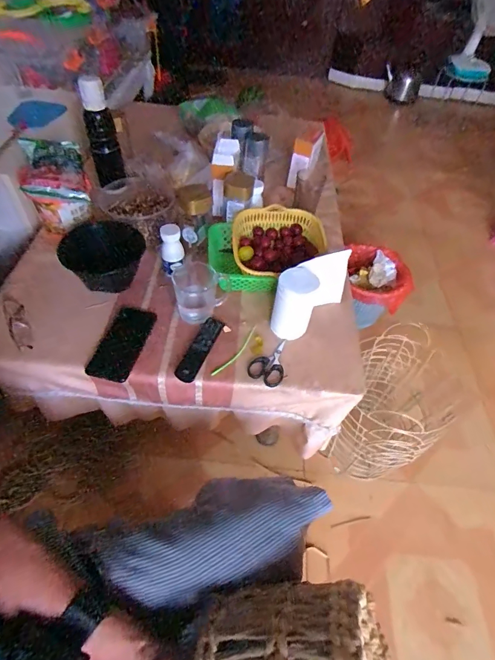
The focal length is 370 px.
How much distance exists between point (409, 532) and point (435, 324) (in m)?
0.718

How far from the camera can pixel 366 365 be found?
1002 millimetres

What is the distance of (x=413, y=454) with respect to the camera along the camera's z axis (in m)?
0.818

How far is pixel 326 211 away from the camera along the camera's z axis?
41.02 inches

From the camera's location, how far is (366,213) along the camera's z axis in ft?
6.145

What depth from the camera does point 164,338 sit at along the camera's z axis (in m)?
0.712

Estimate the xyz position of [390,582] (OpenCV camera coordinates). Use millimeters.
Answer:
(347, 615, 879)

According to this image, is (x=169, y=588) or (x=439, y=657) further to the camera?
(x=439, y=657)

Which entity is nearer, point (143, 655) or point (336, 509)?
point (143, 655)

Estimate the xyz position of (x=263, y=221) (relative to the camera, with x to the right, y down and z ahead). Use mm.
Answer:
(36, -246, 848)

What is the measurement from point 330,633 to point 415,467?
816mm

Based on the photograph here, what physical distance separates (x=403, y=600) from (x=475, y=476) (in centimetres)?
38.7

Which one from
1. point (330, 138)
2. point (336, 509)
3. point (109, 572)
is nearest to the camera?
point (109, 572)

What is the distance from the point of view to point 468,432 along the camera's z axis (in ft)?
3.677

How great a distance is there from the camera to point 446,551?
89.0cm

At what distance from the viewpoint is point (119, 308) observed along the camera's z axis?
741 mm

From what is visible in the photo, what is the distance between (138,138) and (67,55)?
0.976 ft

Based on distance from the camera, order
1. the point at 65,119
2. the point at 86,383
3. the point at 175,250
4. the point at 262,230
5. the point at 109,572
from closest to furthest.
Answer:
the point at 109,572 < the point at 86,383 < the point at 175,250 < the point at 262,230 < the point at 65,119

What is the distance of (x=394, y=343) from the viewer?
921mm

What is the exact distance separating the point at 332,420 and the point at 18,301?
0.661 metres

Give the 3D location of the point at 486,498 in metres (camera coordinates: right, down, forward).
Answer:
(0.625, 0.442, 0.956)

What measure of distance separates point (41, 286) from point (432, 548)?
1103 millimetres
